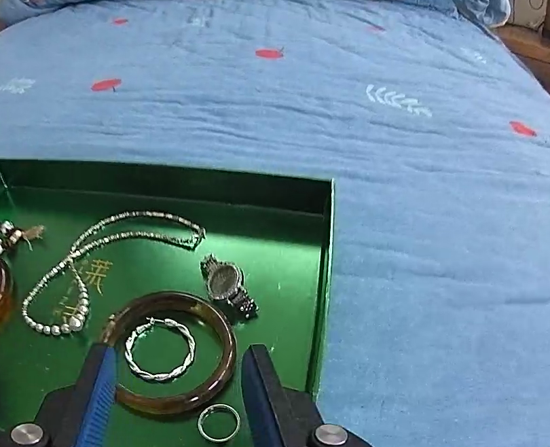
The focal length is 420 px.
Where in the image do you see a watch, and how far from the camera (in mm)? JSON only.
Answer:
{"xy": [227, 285], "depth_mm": 235}

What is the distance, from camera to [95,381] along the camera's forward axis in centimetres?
8.5

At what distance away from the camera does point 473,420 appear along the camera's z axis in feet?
0.640

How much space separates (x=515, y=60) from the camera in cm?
79.5

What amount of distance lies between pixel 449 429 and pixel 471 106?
0.456m

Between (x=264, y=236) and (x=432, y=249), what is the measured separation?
0.126 metres

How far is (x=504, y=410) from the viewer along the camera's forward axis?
0.653 feet

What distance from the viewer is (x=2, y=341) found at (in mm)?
212

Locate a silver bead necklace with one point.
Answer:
(60, 272)

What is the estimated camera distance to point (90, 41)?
2.353 feet

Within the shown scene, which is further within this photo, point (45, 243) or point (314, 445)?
point (45, 243)

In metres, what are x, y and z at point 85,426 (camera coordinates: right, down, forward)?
(-0.036, 0.040, 0.069)

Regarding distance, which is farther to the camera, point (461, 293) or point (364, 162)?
point (364, 162)

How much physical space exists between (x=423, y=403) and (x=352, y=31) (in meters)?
0.719

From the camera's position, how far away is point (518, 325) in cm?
24.4

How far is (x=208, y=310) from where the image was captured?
0.228 m

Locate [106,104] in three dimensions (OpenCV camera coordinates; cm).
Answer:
(-20.2, -15.0, 47.1)

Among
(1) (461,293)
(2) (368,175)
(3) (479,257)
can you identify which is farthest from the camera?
(2) (368,175)

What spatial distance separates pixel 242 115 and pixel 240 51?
0.229 meters

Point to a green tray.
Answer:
(324, 258)

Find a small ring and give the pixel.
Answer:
[219, 423]
